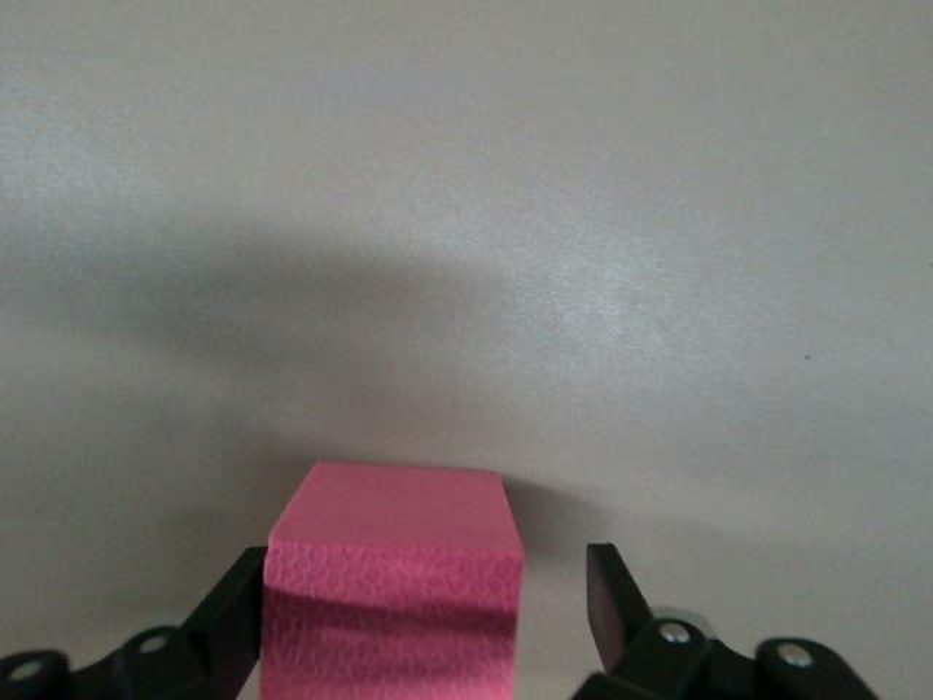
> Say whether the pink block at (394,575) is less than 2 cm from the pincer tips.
No
